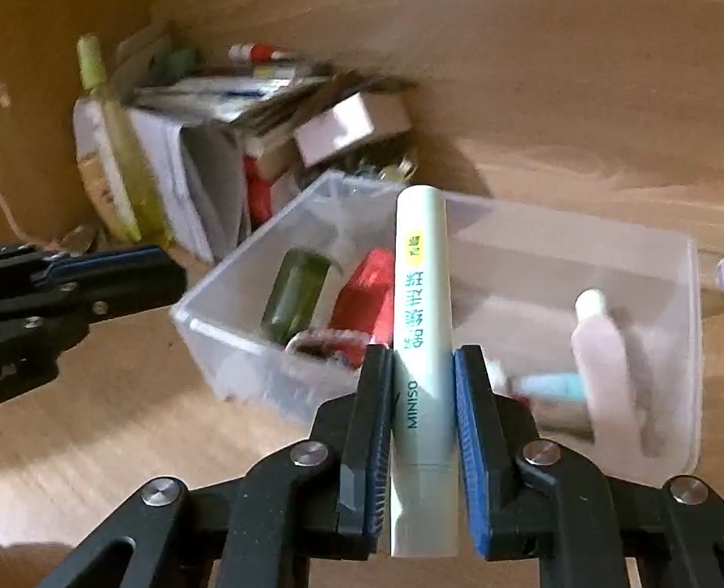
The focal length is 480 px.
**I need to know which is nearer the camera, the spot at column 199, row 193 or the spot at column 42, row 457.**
The spot at column 42, row 457, by the look of it.

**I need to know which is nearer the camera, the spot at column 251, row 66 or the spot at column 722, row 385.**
The spot at column 722, row 385, by the look of it.

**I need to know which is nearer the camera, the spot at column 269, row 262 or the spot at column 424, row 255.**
The spot at column 424, row 255, by the look of it.

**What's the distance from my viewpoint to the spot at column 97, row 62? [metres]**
Estimated at 0.334 m.

